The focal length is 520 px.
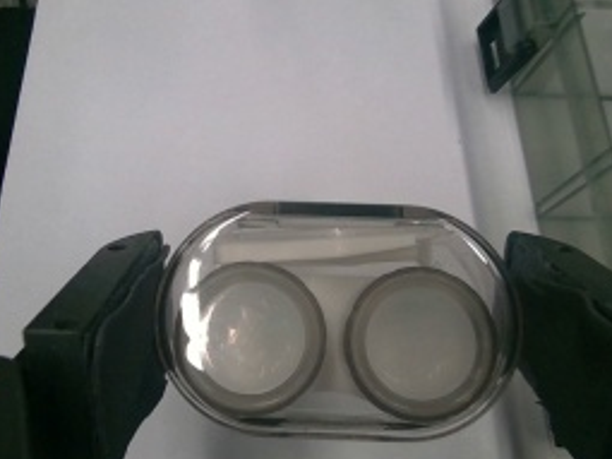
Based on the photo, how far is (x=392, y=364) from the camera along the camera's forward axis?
0.076m

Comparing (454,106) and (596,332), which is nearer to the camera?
(596,332)

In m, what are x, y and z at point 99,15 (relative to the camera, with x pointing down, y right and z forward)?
(-0.076, -0.074, 0.183)

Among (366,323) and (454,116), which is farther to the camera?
(454,116)

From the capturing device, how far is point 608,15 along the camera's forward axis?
0.156m

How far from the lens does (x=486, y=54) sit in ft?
0.618

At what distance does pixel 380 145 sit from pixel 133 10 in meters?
0.101

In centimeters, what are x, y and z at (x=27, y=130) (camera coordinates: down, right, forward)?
(-3.2, -9.0, 16.4)

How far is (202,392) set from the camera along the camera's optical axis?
75mm

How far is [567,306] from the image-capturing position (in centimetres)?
7.6

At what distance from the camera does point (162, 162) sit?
167 millimetres

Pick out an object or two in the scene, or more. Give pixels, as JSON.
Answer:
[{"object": "small clear oval case", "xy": [337, 318]}]

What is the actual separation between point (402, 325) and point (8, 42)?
12.39 inches

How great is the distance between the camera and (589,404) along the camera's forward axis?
2.82 inches

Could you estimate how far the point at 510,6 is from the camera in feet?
0.565

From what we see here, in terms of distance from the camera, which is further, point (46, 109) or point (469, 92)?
point (469, 92)

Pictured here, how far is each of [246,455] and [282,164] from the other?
0.089m

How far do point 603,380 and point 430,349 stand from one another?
0.072 ft
